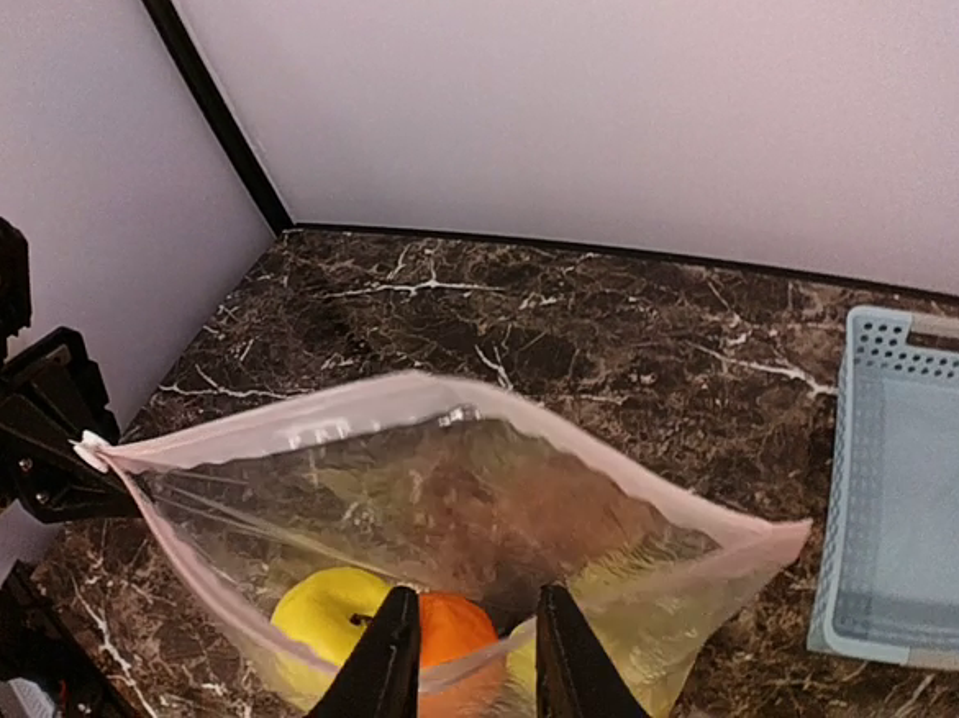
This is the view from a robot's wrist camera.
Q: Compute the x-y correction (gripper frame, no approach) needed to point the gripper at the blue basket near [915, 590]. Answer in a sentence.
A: For the TCP to aim directly at the blue basket near [915, 590], the required in-plane correction is 13.6 inches right and 9.3 inches down.
